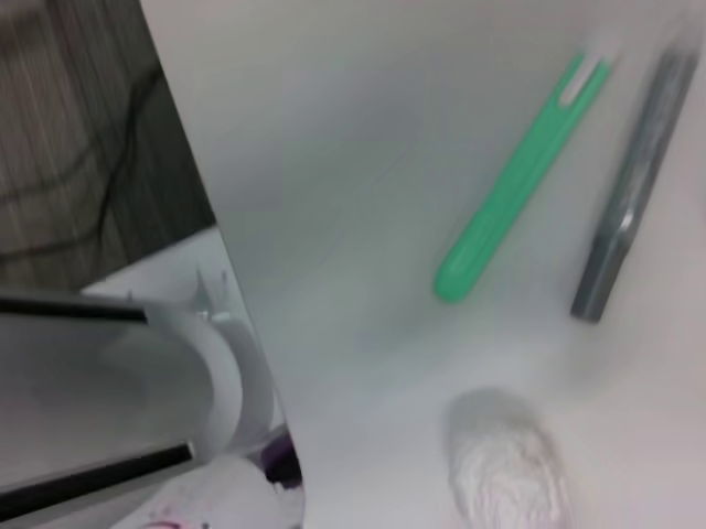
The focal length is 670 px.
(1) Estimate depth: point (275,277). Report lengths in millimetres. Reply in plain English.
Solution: Along the camera's viewing axis, point (275,277) is 306mm out.
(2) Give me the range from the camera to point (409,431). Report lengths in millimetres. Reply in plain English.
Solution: The distance between the lens and point (409,431) is 281mm.
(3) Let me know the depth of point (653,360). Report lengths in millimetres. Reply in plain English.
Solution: Point (653,360) has a depth from the camera of 259mm.
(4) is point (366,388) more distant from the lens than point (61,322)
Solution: no
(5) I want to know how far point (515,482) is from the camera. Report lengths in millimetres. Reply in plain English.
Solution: The camera is separated from point (515,482) by 264mm.
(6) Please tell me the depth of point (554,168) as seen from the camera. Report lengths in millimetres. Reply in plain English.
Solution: Point (554,168) lies at roughly 280mm from the camera.
